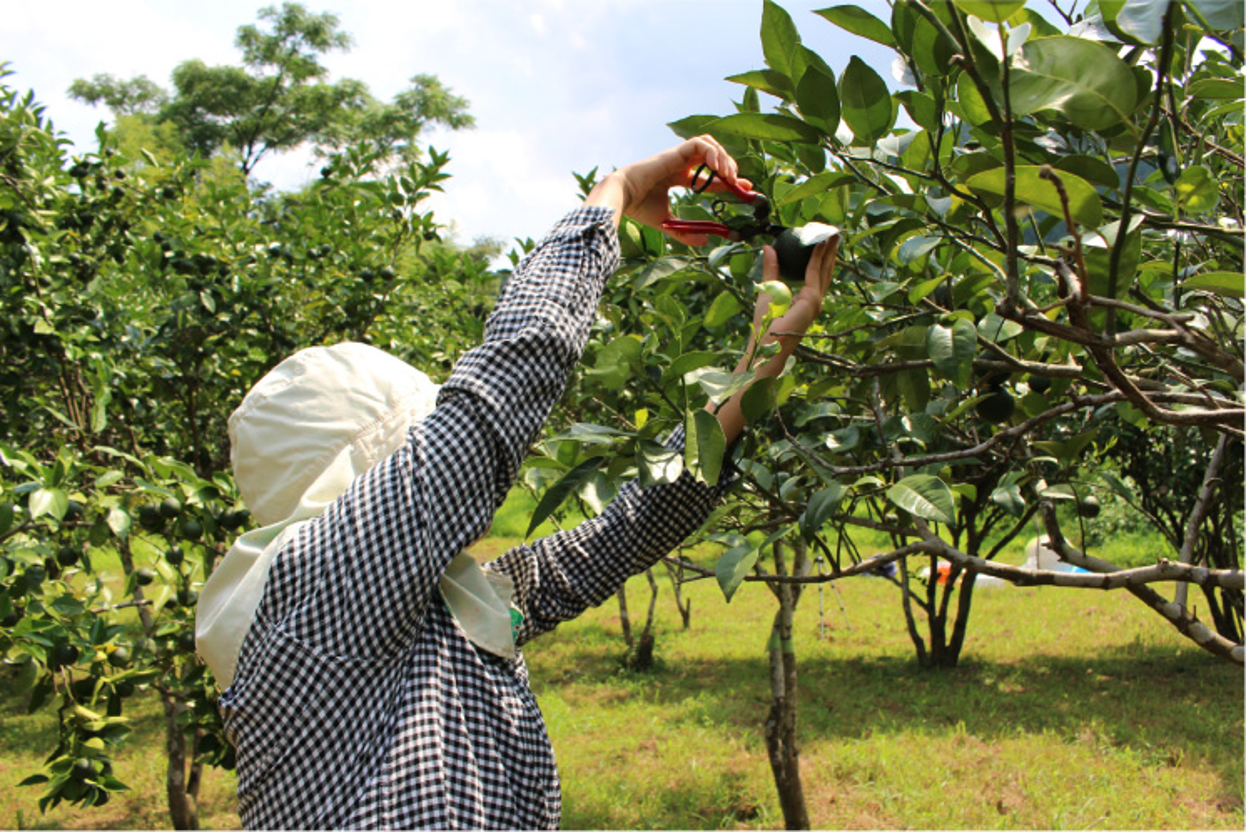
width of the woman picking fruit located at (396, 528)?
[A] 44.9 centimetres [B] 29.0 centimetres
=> [A] 44.9 centimetres
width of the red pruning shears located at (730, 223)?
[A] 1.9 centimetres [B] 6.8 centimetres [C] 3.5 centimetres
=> [B] 6.8 centimetres
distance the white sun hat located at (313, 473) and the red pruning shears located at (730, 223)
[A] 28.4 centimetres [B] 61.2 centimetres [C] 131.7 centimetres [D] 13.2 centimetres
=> [B] 61.2 centimetres
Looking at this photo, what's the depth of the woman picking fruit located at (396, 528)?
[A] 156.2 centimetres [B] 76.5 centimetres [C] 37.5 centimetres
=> [A] 156.2 centimetres
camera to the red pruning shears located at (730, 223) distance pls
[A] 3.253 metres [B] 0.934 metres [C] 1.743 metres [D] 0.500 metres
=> [C] 1.743 metres
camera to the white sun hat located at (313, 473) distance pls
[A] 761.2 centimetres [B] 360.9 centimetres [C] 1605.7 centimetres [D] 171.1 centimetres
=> [D] 171.1 centimetres
